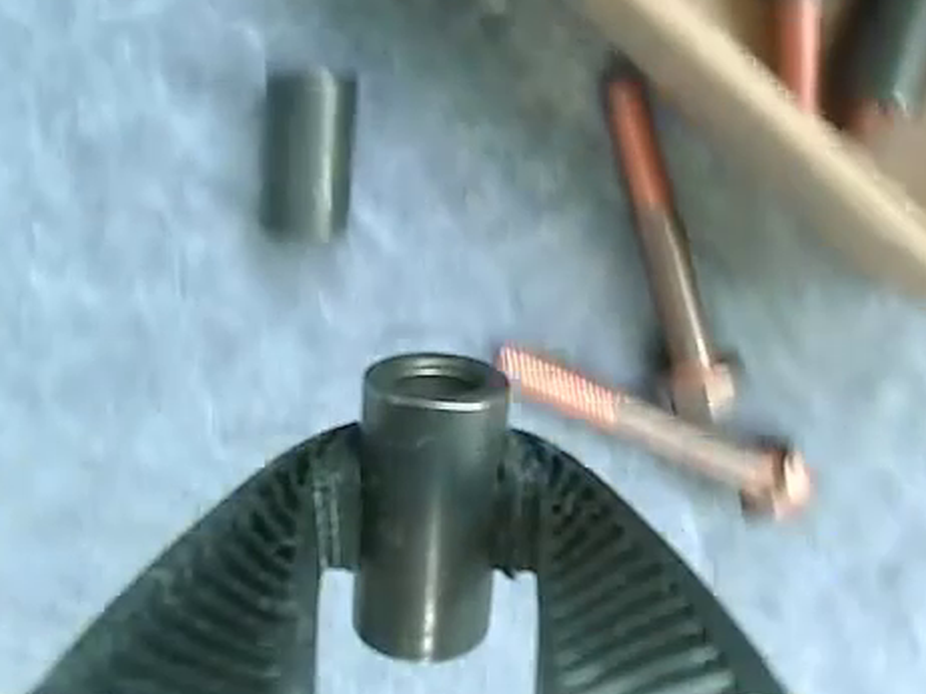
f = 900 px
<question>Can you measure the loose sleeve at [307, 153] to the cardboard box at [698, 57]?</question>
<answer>7.7 centimetres</answer>
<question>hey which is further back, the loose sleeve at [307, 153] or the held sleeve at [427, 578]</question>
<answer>the loose sleeve</answer>
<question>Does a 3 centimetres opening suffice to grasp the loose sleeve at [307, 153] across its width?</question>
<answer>yes</answer>
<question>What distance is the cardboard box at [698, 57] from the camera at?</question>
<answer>14.1 centimetres</answer>
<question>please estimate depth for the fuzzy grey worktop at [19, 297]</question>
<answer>19.5 centimetres</answer>
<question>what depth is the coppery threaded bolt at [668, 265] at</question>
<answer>18.9 centimetres</answer>
